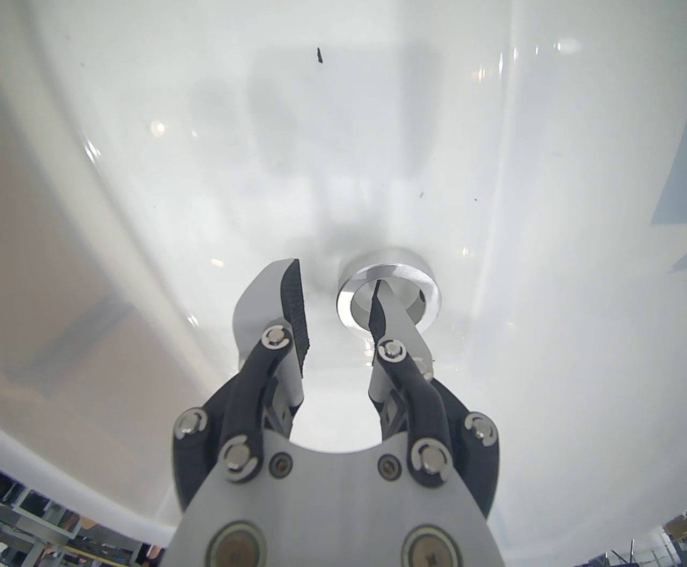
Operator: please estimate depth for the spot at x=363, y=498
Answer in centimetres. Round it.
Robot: About 5 centimetres
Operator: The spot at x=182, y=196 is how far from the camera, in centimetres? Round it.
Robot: About 12 centimetres
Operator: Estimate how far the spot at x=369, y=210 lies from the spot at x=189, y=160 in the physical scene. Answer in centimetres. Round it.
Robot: About 8 centimetres
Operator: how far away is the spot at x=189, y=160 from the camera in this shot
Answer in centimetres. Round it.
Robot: About 11 centimetres
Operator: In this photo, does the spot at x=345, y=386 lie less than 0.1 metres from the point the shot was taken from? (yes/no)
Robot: No
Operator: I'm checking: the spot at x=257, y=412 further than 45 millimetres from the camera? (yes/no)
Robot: Yes
